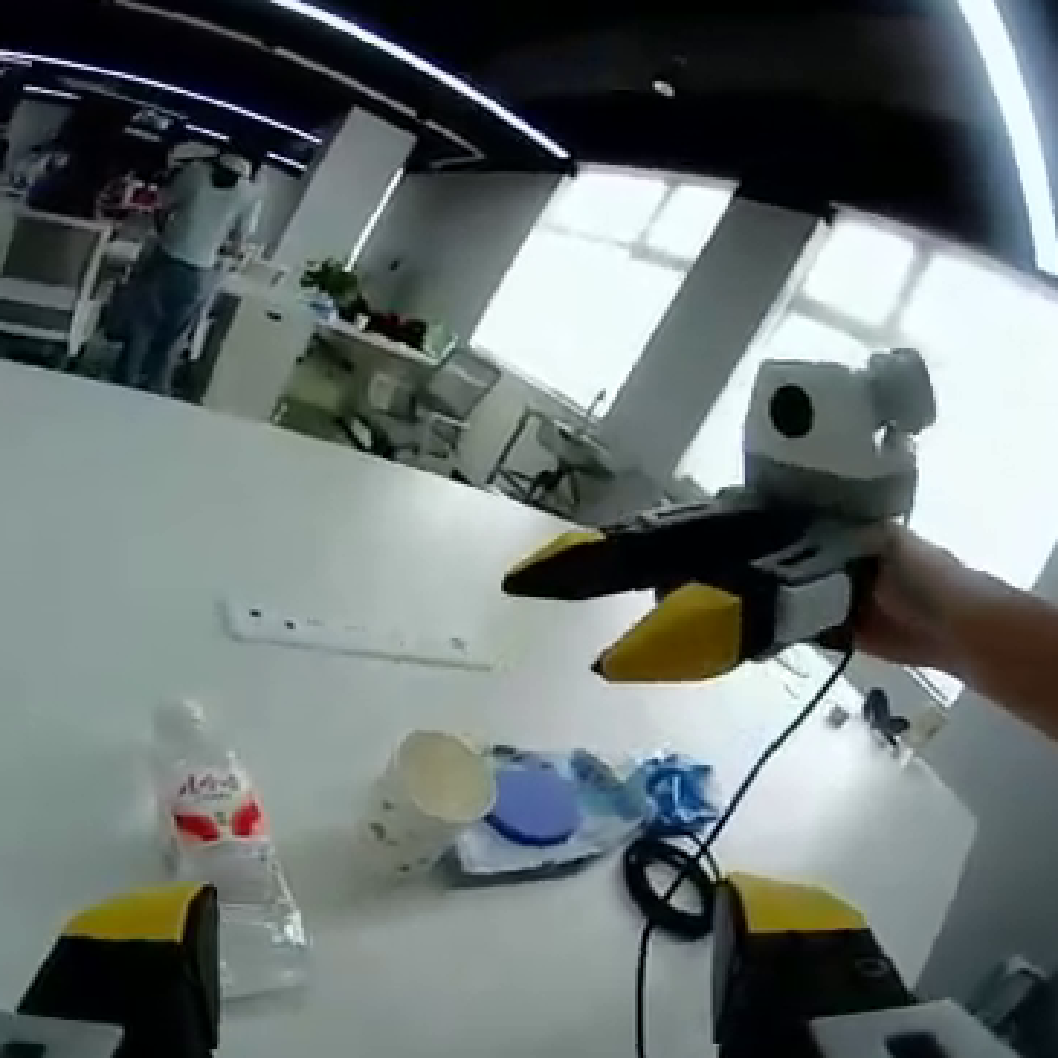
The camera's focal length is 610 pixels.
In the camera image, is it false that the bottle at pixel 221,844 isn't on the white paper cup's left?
Yes.

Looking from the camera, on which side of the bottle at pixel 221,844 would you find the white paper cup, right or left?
Right.

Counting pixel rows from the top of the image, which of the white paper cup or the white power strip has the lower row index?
The white power strip.

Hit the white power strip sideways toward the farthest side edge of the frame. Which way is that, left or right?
Right.

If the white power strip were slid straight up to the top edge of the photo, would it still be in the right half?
No.

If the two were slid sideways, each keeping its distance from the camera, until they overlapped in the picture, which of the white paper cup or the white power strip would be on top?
The white paper cup.

